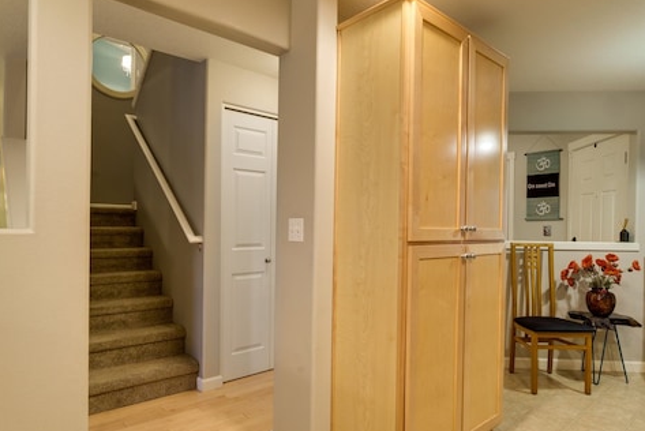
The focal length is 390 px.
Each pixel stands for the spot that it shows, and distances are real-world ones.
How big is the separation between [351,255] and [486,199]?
81cm

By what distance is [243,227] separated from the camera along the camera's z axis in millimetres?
3079

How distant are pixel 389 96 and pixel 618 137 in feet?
10.6

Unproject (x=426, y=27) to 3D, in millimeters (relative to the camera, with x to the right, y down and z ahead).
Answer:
(446, -801, 1728)

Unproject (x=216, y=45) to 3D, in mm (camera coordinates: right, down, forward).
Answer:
(-712, -1126, 2663)

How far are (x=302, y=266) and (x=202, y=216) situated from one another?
4.20 feet

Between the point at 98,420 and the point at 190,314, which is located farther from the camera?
the point at 190,314

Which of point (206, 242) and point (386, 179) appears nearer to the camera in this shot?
point (386, 179)

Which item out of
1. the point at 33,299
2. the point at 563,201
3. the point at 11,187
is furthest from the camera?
the point at 563,201

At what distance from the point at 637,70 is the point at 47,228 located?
12.7 ft

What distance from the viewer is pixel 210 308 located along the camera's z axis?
2.82 meters

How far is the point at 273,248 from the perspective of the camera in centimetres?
326

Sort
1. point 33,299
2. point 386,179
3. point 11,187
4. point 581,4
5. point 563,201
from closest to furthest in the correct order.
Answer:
point 33,299
point 386,179
point 581,4
point 11,187
point 563,201

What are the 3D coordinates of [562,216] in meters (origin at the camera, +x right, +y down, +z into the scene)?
(2.76, 0.02, 4.47)

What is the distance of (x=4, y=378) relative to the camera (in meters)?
1.25

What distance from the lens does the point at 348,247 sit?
184 cm

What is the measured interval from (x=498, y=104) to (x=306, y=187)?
1148 millimetres

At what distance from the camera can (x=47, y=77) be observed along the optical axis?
1353mm

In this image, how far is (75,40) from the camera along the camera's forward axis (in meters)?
1.41

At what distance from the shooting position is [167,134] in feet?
11.2

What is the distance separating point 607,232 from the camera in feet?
12.5

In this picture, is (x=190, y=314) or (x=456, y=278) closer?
(x=456, y=278)

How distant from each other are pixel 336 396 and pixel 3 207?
2778 millimetres
